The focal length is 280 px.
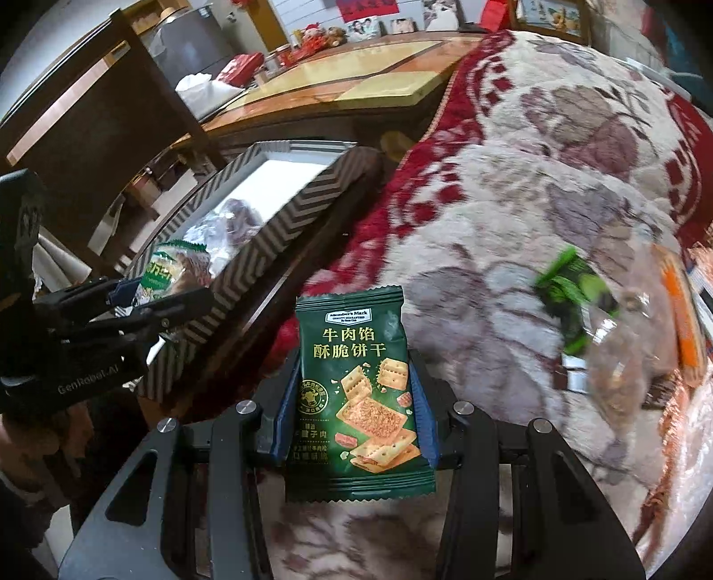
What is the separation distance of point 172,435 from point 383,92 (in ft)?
1.788

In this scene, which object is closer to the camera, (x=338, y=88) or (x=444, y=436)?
(x=444, y=436)

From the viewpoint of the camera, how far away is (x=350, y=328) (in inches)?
4.73

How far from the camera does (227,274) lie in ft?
0.704

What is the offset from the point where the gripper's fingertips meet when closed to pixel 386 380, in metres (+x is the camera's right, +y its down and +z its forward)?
(0.012, -0.002, -0.026)

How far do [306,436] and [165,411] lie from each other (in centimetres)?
20.3

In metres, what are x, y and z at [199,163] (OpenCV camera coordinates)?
(-0.817, -0.682, 1.177)

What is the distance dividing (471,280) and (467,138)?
0.791 feet

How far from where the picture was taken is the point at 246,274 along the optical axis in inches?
9.03

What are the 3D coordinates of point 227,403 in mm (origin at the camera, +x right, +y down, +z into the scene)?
(-113, 100, 213)

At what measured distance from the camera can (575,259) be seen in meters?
0.141

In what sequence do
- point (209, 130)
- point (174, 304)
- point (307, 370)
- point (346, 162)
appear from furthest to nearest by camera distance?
point (209, 130) > point (346, 162) > point (174, 304) > point (307, 370)

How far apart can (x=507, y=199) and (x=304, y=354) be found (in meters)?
0.224

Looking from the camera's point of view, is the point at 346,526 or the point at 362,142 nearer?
the point at 346,526

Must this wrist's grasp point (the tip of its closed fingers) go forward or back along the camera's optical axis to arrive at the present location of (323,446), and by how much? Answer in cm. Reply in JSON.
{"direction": "back", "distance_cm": 4.1}

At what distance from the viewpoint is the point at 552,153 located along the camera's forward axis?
0.823 feet

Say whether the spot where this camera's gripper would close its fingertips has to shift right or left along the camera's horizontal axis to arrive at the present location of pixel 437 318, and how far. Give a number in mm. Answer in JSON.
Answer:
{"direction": "right", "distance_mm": 55}

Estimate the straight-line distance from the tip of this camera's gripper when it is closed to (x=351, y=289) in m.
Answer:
0.095

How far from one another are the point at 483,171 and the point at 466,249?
11.2 cm

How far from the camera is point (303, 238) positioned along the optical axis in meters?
0.256

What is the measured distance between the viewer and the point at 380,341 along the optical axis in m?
0.115

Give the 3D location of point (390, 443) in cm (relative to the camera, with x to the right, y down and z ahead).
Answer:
(1.3, 5.4, 8.7)

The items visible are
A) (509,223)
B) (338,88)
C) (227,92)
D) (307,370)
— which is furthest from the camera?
(227,92)

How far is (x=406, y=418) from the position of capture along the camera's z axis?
0.306ft

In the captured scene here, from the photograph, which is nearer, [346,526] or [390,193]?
[346,526]

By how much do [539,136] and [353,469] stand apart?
0.398 m

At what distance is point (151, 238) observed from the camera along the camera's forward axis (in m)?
0.438
